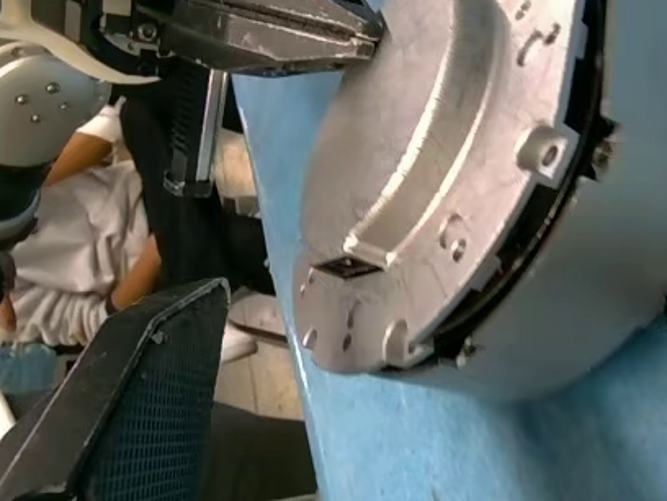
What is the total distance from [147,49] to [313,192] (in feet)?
0.212

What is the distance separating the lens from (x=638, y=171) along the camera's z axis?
0.083 meters

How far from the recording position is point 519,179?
81mm

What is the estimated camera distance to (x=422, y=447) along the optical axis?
0.523ft

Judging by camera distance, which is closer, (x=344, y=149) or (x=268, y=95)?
(x=344, y=149)

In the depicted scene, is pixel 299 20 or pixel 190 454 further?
pixel 299 20

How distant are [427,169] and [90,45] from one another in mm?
106

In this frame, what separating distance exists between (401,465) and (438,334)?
0.273 ft

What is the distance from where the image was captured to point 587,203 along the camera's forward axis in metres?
0.083

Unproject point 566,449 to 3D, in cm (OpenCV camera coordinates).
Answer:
(4.3, 3.7, 11.8)

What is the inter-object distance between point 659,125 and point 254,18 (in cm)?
8.3

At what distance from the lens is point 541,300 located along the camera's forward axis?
0.293ft

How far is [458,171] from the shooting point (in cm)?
9.5

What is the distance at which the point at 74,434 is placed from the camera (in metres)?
0.064

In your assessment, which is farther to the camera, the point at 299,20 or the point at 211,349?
the point at 299,20

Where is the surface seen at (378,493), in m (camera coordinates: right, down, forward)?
(0.012, 0.064, 0.172)

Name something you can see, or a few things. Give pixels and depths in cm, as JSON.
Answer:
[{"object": "motor housing", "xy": [626, 174], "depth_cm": 8.3}]

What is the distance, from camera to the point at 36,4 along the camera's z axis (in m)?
0.161
